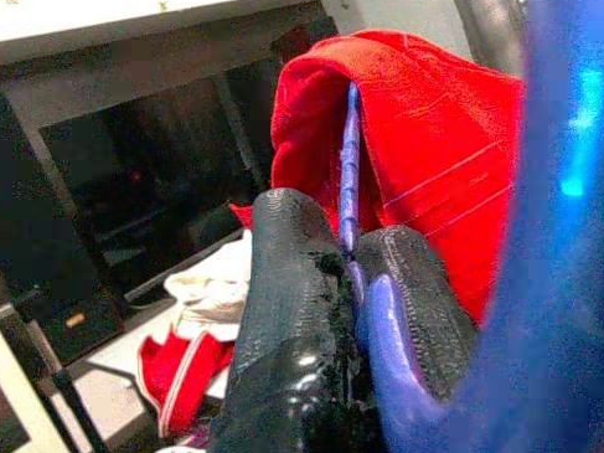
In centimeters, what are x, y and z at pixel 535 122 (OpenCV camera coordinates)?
(2.3, -1.0, 4.7)

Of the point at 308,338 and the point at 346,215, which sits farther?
the point at 346,215

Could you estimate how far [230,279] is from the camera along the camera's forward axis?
82.7 cm

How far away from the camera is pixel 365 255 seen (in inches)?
3.14

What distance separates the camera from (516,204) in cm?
5.2

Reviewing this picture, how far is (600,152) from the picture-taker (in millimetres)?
36

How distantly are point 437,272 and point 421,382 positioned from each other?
1.8 centimetres

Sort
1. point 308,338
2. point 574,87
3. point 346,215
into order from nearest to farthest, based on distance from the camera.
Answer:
point 574,87
point 308,338
point 346,215

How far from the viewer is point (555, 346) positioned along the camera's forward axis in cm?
5.0

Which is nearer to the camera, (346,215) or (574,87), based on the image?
(574,87)

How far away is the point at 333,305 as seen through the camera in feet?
0.210

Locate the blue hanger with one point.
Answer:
[558, 150]

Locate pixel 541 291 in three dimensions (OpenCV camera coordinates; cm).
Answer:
(2.3, 0.6, 4.7)

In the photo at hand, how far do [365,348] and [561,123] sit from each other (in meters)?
0.036

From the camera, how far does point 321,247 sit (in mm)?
74

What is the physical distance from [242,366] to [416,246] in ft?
0.111

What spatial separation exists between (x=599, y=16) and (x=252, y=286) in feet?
0.177

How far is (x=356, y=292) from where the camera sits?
7.2cm
